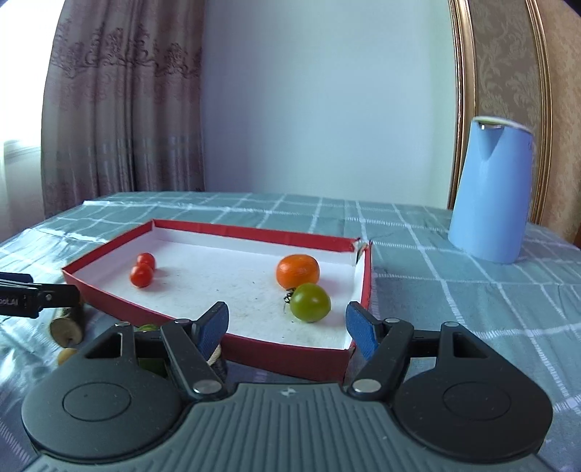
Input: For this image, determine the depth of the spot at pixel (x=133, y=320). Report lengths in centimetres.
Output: 21 centimetres.
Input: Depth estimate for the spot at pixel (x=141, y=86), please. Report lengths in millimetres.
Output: 885 millimetres.
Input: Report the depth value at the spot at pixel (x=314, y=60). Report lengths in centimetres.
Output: 97 centimetres.
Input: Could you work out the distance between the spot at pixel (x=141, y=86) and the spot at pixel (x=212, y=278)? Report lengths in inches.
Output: 42 inches.
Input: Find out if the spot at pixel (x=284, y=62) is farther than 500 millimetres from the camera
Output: Yes.
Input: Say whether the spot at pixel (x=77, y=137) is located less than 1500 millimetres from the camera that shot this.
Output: Yes.
